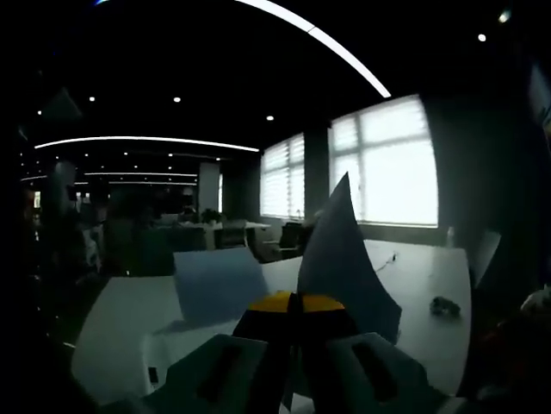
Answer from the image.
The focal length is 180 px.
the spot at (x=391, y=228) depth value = 89.8in
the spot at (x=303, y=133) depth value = 148.5in
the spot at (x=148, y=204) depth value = 162.7in
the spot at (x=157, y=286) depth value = 25.8in
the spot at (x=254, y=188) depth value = 214.3in
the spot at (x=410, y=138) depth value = 78.4in
